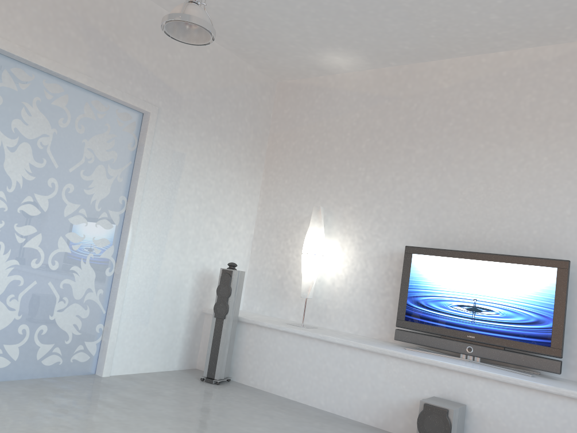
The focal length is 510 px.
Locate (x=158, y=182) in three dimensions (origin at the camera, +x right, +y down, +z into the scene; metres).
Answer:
(-1.27, -0.33, 4.99)

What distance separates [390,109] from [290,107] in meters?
1.34

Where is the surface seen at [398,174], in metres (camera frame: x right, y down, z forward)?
(1.12, -0.43, 5.19)

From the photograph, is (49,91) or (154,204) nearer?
(49,91)

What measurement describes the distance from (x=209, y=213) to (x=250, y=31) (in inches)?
76.7

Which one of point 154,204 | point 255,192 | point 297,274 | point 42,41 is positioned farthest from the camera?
point 255,192

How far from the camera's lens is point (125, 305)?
4.75 meters

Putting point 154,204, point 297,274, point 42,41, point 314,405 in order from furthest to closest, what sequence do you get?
point 297,274 > point 154,204 > point 314,405 > point 42,41

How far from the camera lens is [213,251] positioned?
565 cm

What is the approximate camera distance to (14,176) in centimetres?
398

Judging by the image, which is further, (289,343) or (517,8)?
(289,343)

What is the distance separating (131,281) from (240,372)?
1436 millimetres

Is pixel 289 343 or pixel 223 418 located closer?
pixel 223 418

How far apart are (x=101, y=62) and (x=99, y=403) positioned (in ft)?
9.21

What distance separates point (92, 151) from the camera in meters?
4.50

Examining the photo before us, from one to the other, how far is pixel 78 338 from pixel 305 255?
2241 millimetres

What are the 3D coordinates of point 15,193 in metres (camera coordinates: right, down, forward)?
(-2.14, -0.18, 4.00)

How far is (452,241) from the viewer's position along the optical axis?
474 cm

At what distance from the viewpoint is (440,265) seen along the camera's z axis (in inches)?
178

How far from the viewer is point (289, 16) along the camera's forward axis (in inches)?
186

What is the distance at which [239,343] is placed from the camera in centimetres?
524

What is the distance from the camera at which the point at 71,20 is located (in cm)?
420

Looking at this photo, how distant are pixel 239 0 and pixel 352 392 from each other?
3609 millimetres
